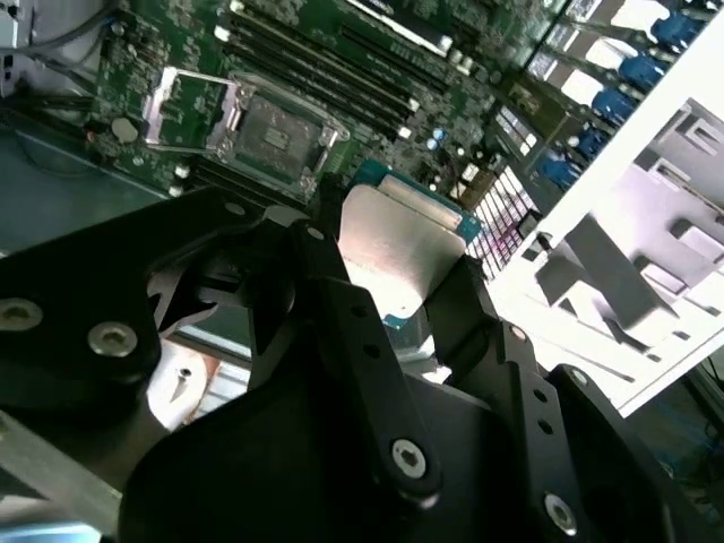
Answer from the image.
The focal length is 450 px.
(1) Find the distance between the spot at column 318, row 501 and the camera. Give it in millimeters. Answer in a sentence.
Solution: The spot at column 318, row 501 has a depth from the camera of 59 millimetres.
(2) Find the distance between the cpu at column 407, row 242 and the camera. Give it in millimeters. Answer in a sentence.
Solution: The cpu at column 407, row 242 has a depth from the camera of 144 millimetres.
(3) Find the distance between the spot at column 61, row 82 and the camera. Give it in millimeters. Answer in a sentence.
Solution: The spot at column 61, row 82 has a depth from the camera of 363 millimetres.
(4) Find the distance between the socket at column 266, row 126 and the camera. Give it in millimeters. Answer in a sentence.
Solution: The socket at column 266, row 126 has a depth from the camera of 358 millimetres.
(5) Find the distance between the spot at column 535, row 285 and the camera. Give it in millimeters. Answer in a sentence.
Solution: The spot at column 535, row 285 has a depth from the camera of 465 millimetres.
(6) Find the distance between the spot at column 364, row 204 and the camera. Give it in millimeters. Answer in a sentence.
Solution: The spot at column 364, row 204 has a depth from the camera of 136 millimetres.
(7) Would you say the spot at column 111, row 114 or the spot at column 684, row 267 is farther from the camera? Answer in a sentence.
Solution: From the camera's viewpoint, the farther of the spot at column 111, row 114 and the spot at column 684, row 267 is the spot at column 684, row 267.
